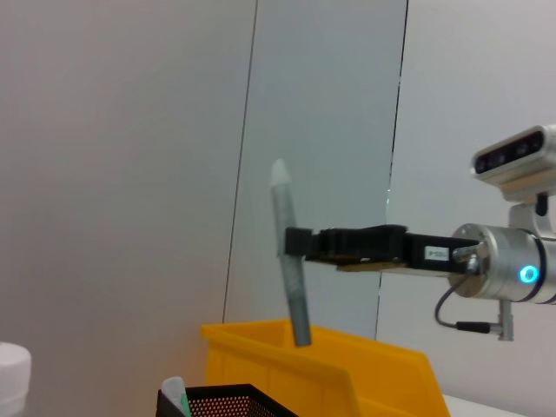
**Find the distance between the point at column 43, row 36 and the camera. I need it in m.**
0.436 metres

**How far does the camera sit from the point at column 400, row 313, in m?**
0.915 metres

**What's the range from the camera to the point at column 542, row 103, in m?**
0.832 metres

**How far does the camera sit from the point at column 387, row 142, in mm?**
931 millimetres

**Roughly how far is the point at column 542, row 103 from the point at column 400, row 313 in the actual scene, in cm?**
40.6 centimetres

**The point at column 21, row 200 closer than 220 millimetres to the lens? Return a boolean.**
false

